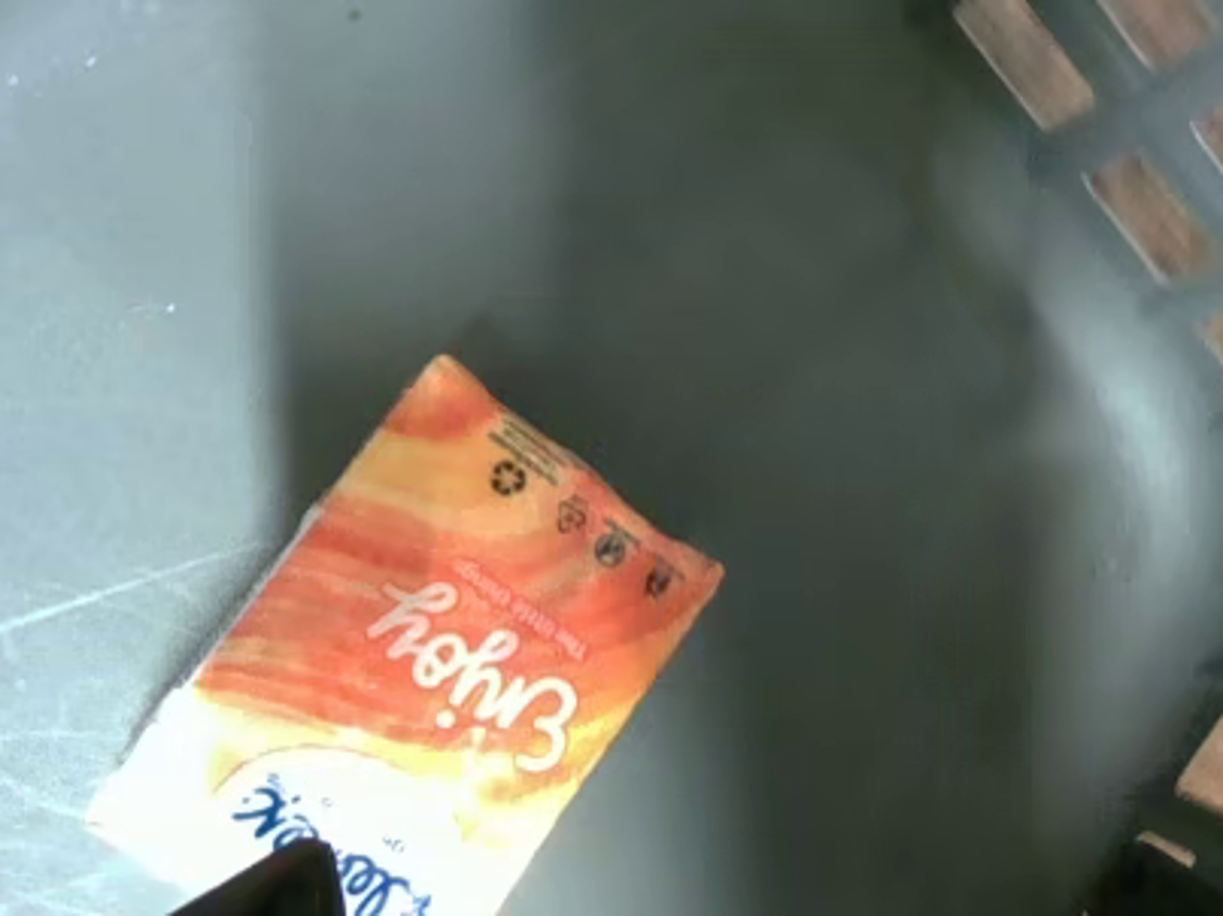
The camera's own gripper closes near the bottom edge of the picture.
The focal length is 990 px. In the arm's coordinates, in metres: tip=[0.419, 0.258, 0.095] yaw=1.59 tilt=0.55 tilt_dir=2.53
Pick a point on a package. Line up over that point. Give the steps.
Package: at (389, 723)
Going straight down, the gripper lands at: (580, 765)
Error right in the picture ≈ -0.028 m
Error up in the picture ≈ 0.008 m
Picture right, in the arm's axes = (cos(yaw), sin(yaw)) = (cos(1.59), sin(1.59)) = (-0.019, 1.000)
Picture up, in the arm's axes = (-sin(yaw), cos(yaw)) = (-1.000, -0.019)
Move = error right · picture right + error up · picture up = -0.028 · (-0.019, 1.000) + 0.008 · (-1.000, -0.019) = (-0.007, -0.028) m
New position = tip + move = (0.419, 0.258) + (-0.007, -0.028) = (0.412, 0.230) m
Length of the move = √((-0.007)² + (-0.028)²) = 0.029 m
Lined up already (within 0.02 m)? 0.029 ≥ 0.02, so no
